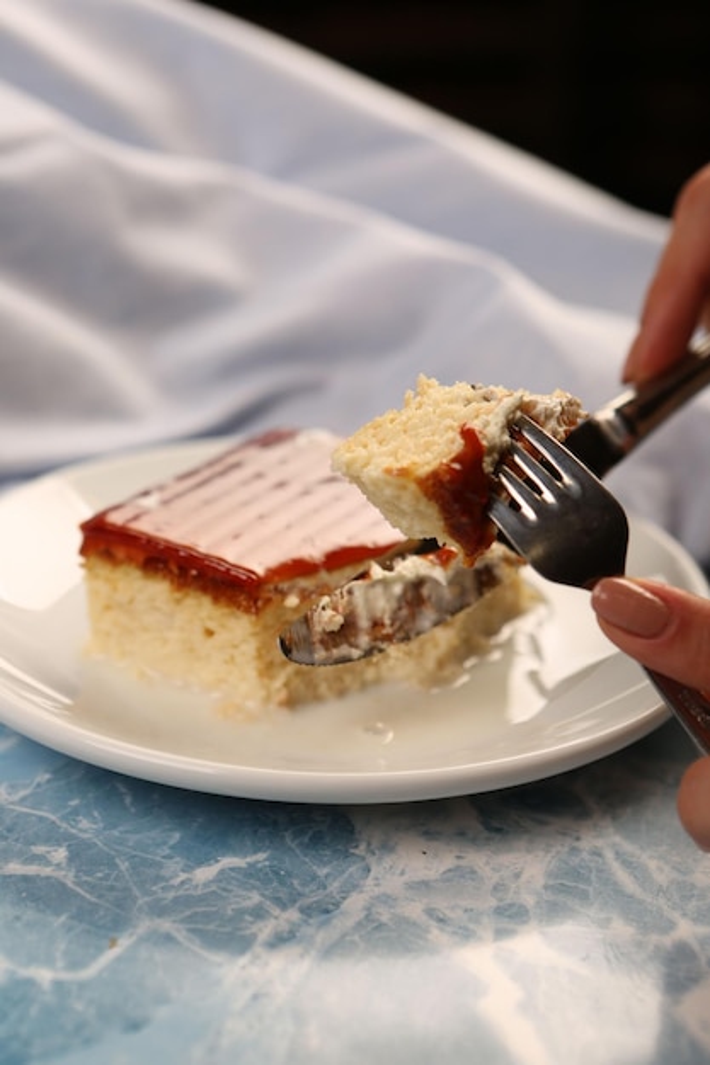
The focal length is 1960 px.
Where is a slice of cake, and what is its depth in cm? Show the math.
Pixel: (263, 577)
Opposite edges: (85, 560), (525, 601)
Span in pixels = √((525 − 85)² + (601 − 560)²) = 442 px
Actual span ≈ 10.0 cm
Distance from the camera = focal length × actual span ÷ span in pixels = 1960 × 10.0 ÷ 442 = 44.3 cm
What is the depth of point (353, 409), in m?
0.593
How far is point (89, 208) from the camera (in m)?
0.577
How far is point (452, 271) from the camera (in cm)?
59.5
